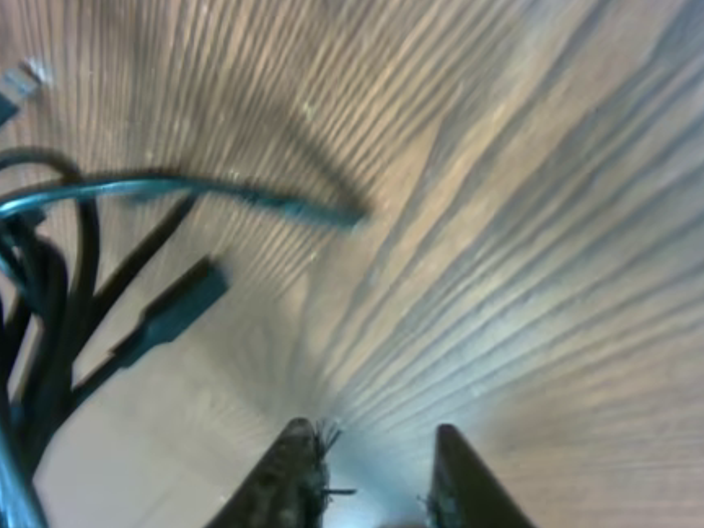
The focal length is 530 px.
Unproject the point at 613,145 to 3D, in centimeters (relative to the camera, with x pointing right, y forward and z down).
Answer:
(5.5, 10.7, -2.5)

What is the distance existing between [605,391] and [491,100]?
103 mm

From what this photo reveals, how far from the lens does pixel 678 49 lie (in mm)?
88

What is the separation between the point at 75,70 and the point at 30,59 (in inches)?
1.14

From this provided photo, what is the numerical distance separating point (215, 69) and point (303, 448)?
0.12 metres

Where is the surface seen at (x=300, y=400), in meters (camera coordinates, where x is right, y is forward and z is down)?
(-0.031, 0.328, 0.083)

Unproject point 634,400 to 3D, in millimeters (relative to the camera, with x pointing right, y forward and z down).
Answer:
(88, 159, 42)

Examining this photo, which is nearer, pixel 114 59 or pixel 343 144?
pixel 343 144

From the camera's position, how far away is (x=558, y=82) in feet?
0.34

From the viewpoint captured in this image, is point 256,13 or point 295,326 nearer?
point 256,13

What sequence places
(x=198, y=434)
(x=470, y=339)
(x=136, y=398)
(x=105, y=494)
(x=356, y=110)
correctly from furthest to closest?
(x=105, y=494), (x=136, y=398), (x=198, y=434), (x=470, y=339), (x=356, y=110)

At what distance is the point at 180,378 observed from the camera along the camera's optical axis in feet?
1.52

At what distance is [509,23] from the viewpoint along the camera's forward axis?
4.02 inches

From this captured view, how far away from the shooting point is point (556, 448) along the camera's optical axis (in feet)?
0.67

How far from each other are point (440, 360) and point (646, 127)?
126mm

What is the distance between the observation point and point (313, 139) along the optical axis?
157 millimetres

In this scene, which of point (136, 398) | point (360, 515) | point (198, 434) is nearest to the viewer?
point (360, 515)

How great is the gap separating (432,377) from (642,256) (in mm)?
114

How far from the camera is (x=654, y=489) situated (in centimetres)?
18.6

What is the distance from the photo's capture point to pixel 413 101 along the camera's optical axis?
0.13 meters

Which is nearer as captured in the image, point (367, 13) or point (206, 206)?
point (367, 13)

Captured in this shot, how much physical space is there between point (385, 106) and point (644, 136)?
0.06 metres

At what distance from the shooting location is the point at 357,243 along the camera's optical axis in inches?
7.17
